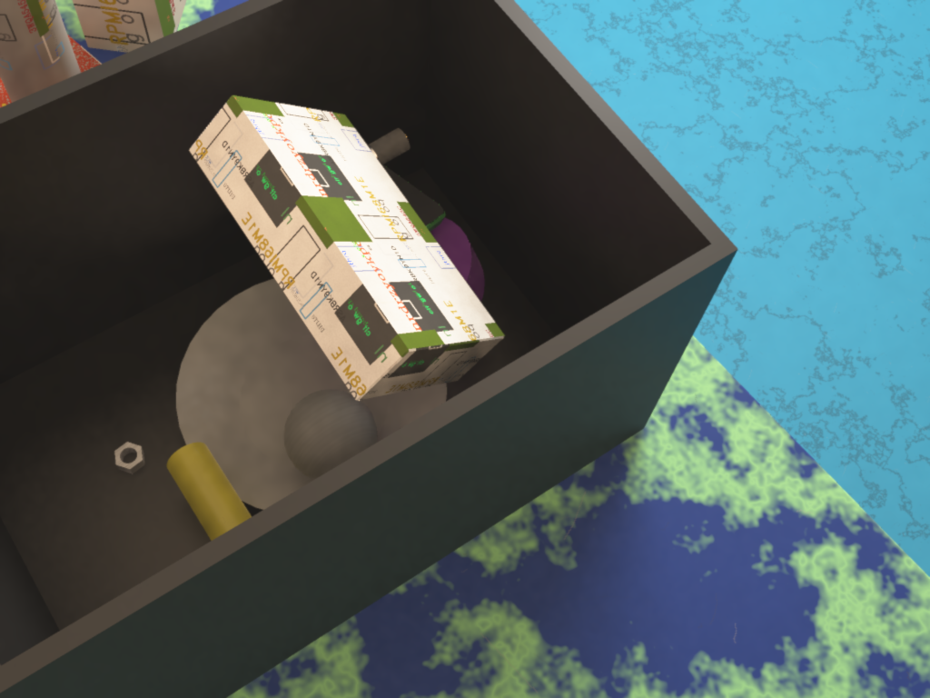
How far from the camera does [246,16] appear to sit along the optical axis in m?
0.59

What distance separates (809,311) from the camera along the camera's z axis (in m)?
1.59

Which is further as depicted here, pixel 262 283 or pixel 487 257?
pixel 487 257

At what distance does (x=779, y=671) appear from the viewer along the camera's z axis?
2.184 ft

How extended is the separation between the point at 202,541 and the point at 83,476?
8.7cm

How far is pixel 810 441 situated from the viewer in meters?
1.50

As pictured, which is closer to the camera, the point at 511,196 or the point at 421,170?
the point at 511,196

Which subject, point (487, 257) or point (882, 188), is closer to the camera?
point (487, 257)

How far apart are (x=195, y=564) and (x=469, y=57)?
1.161 ft

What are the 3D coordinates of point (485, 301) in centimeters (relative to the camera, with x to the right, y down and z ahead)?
(1.4, -3.3, 76.6)

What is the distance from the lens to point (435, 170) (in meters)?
0.80

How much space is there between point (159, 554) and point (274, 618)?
0.446 feet

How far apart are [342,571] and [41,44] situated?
42.3cm

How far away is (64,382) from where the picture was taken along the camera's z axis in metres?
0.72

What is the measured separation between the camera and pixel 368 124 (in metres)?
0.73

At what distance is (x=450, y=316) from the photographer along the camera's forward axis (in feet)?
1.83

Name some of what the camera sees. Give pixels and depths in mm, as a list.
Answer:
- cylinder [207,489]: 638 mm
- nut [124,452]: 695 mm

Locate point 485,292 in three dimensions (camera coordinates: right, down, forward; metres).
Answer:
(0.014, -0.039, 0.770)
